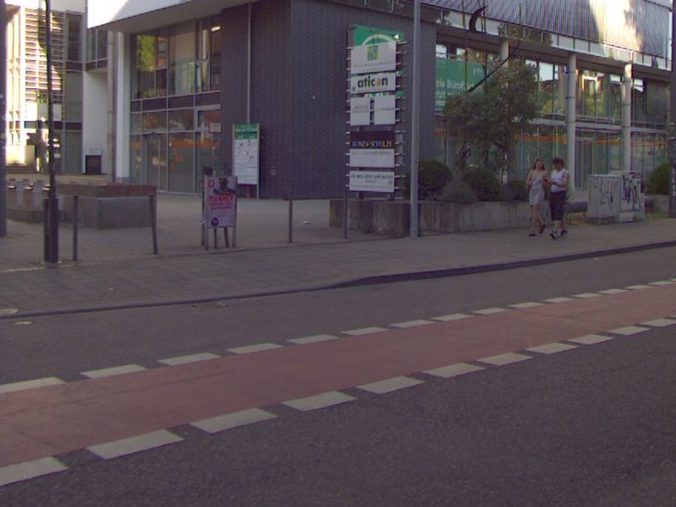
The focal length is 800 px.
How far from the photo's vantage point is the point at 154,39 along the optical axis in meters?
30.0

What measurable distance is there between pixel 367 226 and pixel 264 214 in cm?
309

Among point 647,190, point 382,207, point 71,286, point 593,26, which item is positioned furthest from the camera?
point 593,26

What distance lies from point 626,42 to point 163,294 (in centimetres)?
3430

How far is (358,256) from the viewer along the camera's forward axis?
13.7m

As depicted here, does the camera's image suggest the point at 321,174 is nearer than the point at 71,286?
No

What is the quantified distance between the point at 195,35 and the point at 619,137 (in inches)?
971

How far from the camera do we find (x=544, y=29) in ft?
110

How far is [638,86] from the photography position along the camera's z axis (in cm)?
4497

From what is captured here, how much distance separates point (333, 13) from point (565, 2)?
46.2 feet

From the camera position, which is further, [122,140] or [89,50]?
[89,50]

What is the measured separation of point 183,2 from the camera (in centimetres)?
2606

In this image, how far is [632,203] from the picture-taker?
22.7 m

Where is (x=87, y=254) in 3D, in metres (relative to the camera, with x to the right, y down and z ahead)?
(-4.03, 0.02, 12.64)

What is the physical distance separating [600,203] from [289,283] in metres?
12.9

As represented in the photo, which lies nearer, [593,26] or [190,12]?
[190,12]

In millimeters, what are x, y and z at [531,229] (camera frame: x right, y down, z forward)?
(4424, -540, 18708)

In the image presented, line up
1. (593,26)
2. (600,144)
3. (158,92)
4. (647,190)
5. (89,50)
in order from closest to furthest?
1. (647,190)
2. (158,92)
3. (593,26)
4. (600,144)
5. (89,50)

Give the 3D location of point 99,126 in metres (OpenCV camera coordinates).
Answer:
(-13.95, -7.06, 45.15)

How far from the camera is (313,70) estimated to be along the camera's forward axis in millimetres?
24860

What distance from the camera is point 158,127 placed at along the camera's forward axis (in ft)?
99.1

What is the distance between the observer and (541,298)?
10.1 m

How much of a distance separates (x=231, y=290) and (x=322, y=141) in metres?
15.1
